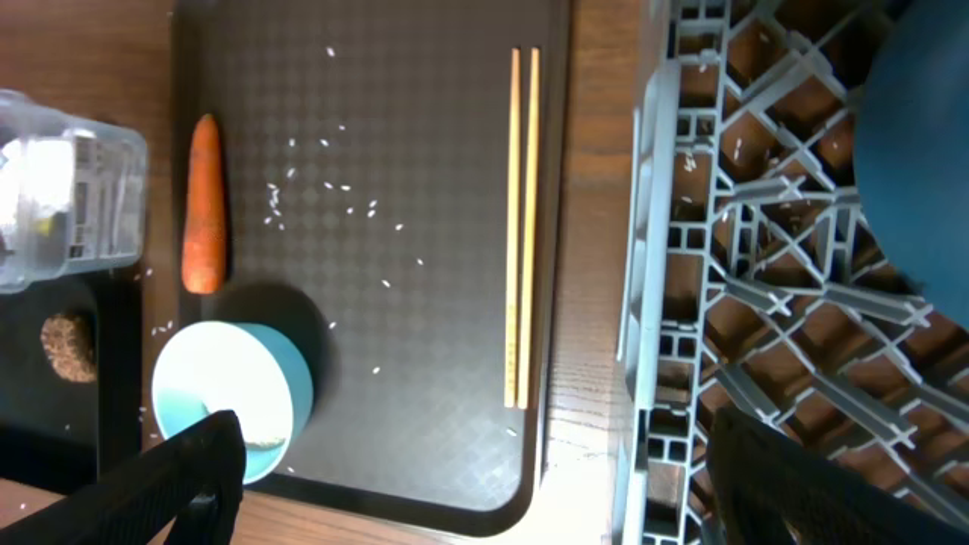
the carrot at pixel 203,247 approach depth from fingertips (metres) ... 0.27
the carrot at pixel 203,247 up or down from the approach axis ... down
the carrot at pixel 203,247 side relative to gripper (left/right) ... left
